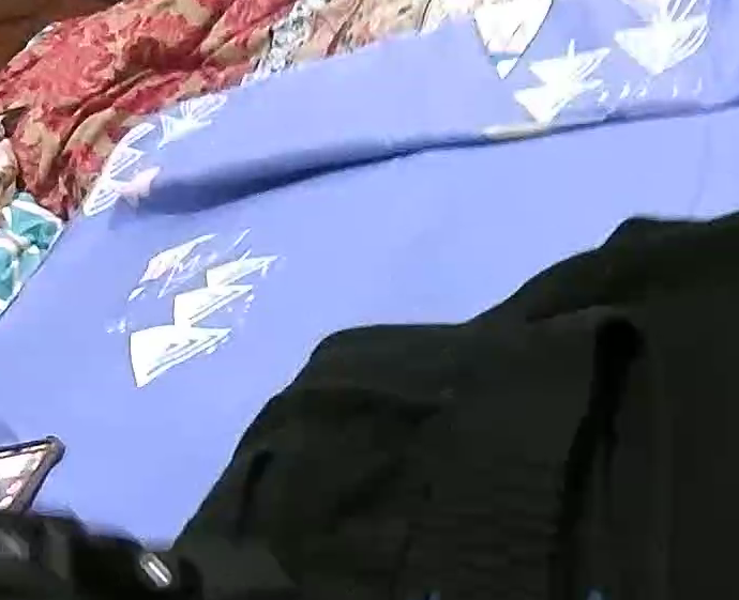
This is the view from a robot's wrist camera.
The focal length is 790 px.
farther item, pixel column 652, row 279 vs the blue bedsheet at column 420, row 202 = blue bedsheet at column 420, row 202
pixel column 65, row 87 ↔ the blue bedsheet at column 420, row 202 distance (inches) = 29.6
pixel column 147, row 199 distance to camera (inches) = 33.0
pixel column 316, row 154 distance to camera (inches) = 26.8
pixel column 28, row 25 distance from lens (inches) = 53.4
true distance pixel column 28, row 25 to pixel column 652, row 279 (inches) = 56.2
range to pixel column 65, row 87 (inches) = 41.7
